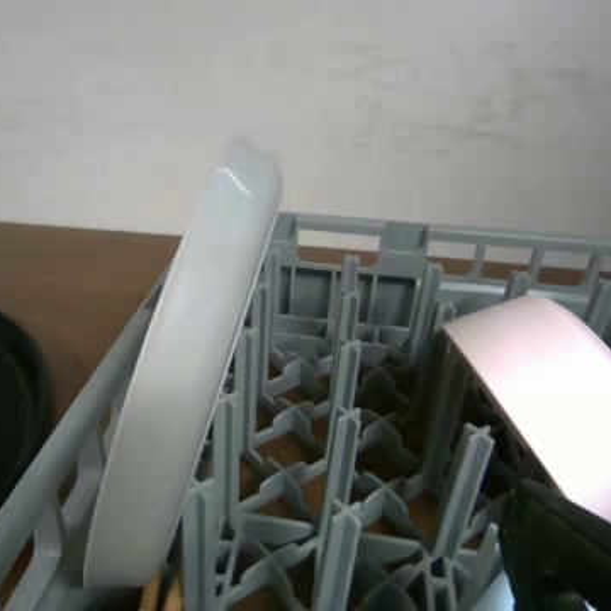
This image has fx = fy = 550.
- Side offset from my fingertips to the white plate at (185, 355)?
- left 1.1 centimetres
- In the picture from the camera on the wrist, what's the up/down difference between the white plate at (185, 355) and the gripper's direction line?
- up 0.2 centimetres
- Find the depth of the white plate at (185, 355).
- 13.8 centimetres
